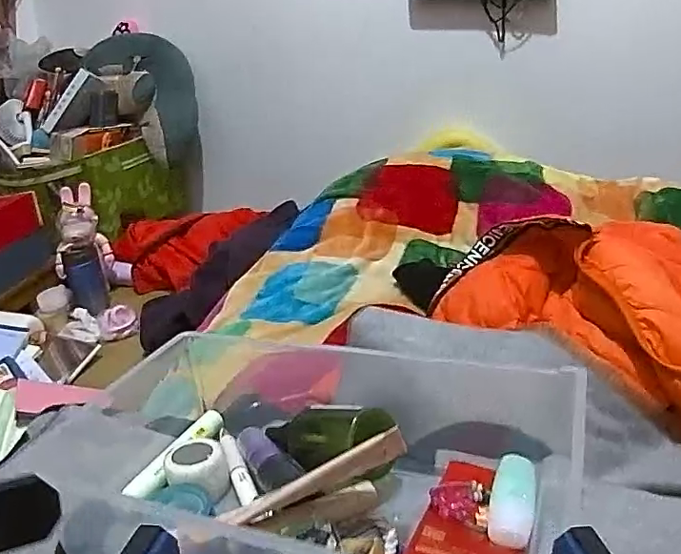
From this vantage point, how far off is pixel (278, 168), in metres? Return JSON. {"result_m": 1.994}
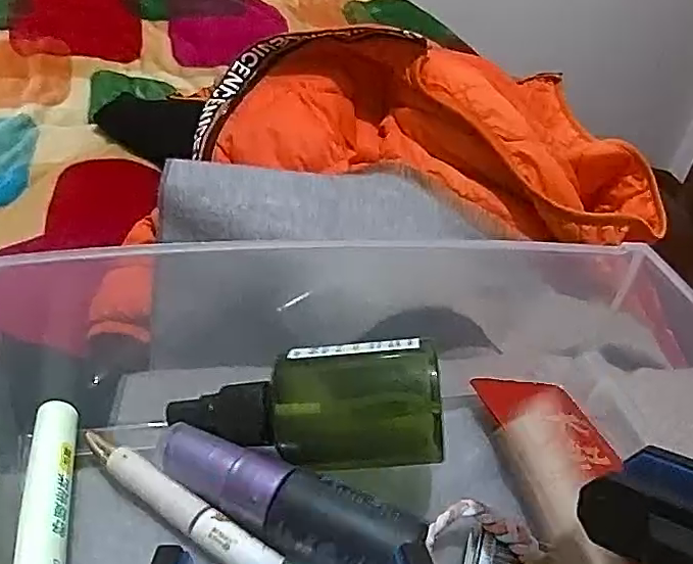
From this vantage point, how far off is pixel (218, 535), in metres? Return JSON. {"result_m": 0.172}
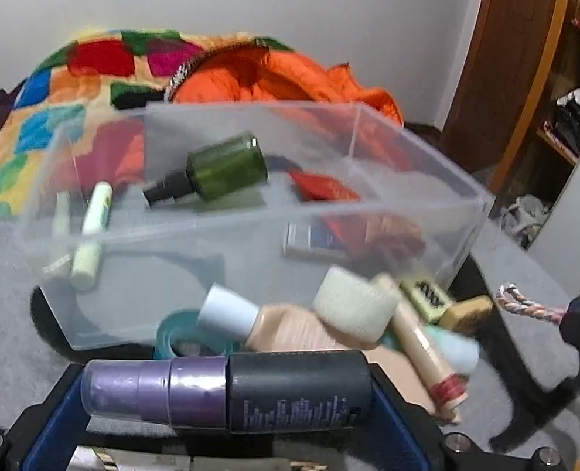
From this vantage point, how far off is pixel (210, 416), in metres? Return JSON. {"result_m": 0.091}
